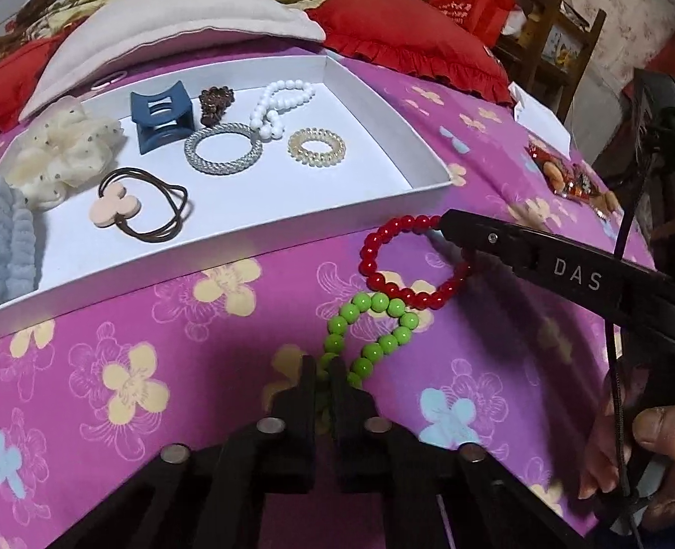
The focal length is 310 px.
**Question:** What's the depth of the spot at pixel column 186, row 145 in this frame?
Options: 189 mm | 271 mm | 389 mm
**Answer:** 189 mm

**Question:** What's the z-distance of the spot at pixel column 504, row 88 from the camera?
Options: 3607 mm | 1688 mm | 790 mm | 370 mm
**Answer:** 370 mm

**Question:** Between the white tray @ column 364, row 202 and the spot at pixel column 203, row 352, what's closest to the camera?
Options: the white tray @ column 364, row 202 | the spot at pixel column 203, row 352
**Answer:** the spot at pixel column 203, row 352

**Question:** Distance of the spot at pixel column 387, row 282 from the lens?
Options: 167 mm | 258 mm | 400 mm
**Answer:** 167 mm

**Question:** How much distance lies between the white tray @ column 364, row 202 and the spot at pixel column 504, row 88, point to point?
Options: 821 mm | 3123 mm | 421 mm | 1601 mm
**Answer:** 421 mm

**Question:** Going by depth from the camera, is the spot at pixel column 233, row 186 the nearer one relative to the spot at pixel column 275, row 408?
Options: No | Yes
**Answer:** No

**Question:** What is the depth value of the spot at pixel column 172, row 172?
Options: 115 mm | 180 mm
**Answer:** 180 mm

